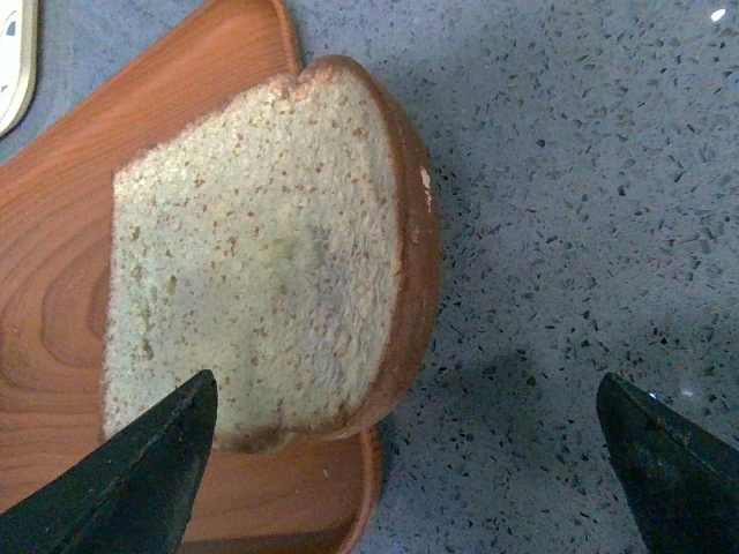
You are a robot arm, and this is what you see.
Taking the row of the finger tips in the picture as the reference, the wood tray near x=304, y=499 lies below it.
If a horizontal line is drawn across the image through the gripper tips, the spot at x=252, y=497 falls below it.
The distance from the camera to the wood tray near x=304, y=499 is 14.9 cm.
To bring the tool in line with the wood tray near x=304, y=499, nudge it left.
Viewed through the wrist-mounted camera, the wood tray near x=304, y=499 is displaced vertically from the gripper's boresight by 6.6 cm down.
